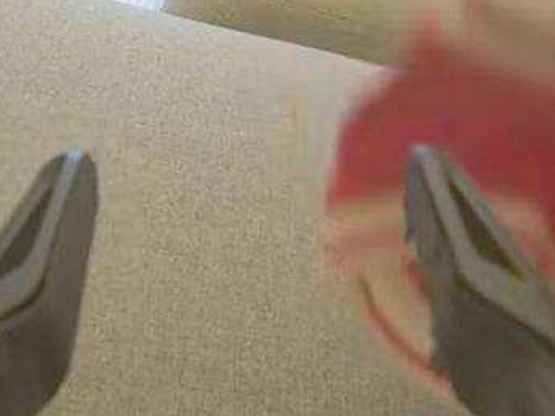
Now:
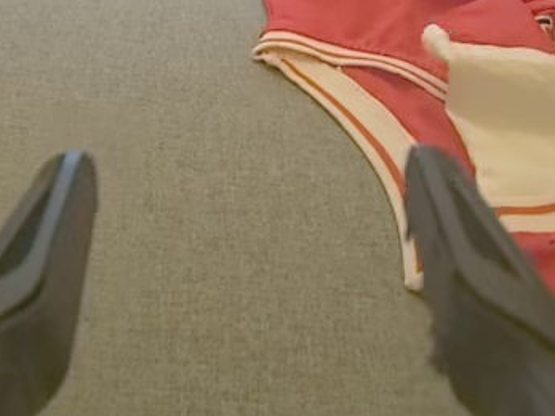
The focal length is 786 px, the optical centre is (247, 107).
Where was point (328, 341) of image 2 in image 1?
[318, 386]
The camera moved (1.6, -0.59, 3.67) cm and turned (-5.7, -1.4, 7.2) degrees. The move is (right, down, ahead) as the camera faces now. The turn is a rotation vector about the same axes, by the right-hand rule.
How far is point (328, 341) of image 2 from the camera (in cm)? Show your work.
In image 1: (318, 386)
Lens distortion: small
Without the rotation = (318, 386) rotated by (5.7, 1.4, -7.2) degrees = (364, 290)
Shift in y = 290 - 341 = -51 px
Pixels from centre = 290 - 107 = 183 px
Depth = (focal length * move down - pixels from centre * move ahead) / shift = (786 * (-0.59) - 183 * 3.67) / (-51) = (-463.74 - 671.61) / (-51) = -1135.35 / (-51) = 22.3 cm
